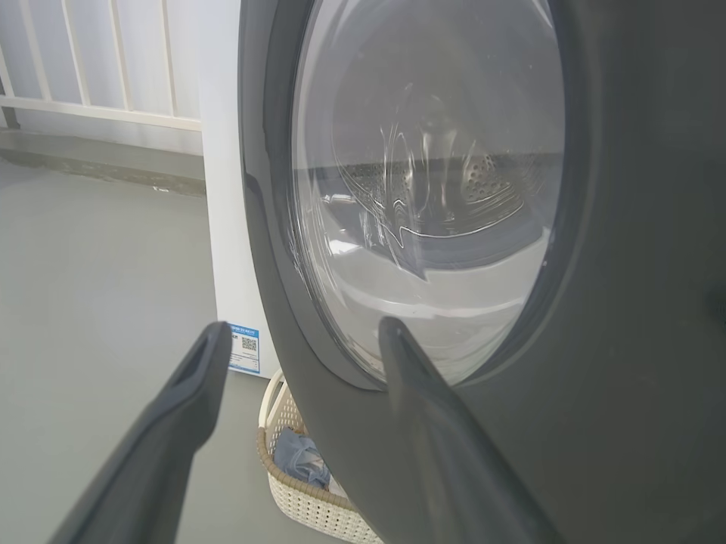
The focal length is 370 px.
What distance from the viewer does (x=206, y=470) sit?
1.638 ft

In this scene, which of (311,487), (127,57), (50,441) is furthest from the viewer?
(127,57)

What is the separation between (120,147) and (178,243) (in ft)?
1.745

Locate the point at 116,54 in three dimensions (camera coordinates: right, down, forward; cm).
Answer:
(-67.8, -60.5, 93.0)

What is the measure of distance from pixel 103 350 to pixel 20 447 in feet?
0.631

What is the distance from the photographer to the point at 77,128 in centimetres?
112.0

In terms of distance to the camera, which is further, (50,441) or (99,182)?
(99,182)

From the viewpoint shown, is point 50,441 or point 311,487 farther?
point 50,441

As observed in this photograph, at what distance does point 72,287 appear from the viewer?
2.389 ft

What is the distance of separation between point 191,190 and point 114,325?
22.09 inches

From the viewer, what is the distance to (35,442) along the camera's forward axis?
0.470 m

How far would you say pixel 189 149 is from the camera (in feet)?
3.770

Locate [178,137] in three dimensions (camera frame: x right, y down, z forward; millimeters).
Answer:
(-587, -432, 1124)

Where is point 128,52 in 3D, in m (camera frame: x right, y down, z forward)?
(-0.641, -0.605, 0.929)

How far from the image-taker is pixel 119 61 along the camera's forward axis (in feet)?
3.092

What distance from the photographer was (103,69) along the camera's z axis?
95.4 cm

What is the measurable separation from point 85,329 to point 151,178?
603 mm

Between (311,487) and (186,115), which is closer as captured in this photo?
(311,487)

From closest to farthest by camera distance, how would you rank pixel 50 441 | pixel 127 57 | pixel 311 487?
pixel 311 487 → pixel 50 441 → pixel 127 57

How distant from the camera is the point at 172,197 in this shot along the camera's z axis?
113.3cm

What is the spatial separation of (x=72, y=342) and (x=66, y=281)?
199 millimetres

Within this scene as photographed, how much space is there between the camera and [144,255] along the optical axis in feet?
2.824

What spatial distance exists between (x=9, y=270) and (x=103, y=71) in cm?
62.1
